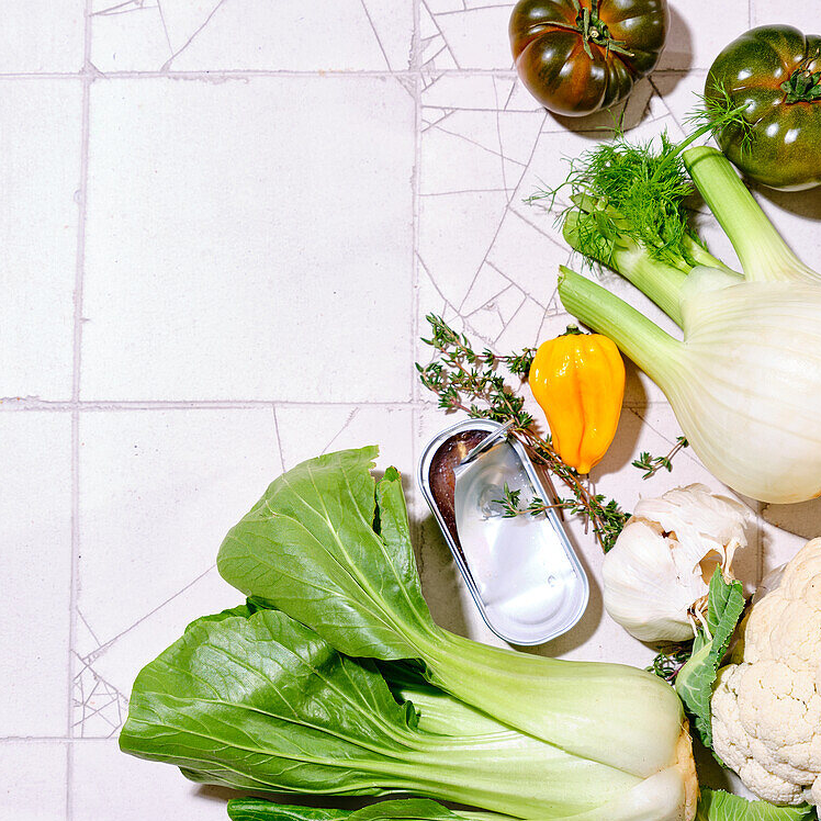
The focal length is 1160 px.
### Is the breadth of the yellow habanero pepper smaller than 2.6 centimetres?
No

### Is the breadth of the thyme sprig at (503, 405) smaller than 7 centimetres?
Yes

### Is the breadth of the open sardine tin smaller than 7.1 centimetres?
Yes

